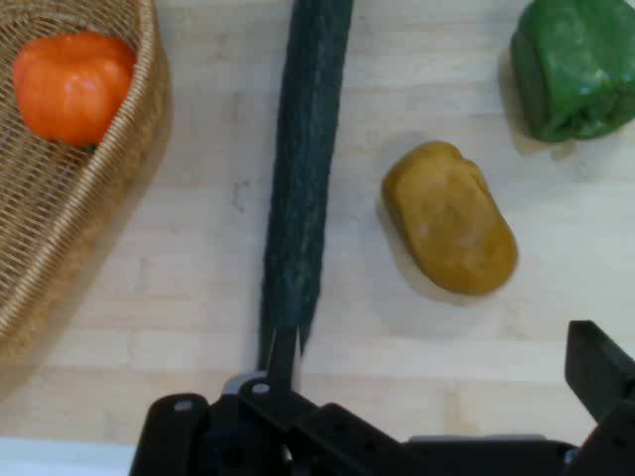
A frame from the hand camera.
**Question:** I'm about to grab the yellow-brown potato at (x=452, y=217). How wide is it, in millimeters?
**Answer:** 54 millimeters

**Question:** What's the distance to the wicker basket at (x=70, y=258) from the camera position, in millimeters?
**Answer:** 362 millimeters

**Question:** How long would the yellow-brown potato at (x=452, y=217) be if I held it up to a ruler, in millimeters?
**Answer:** 91 millimeters

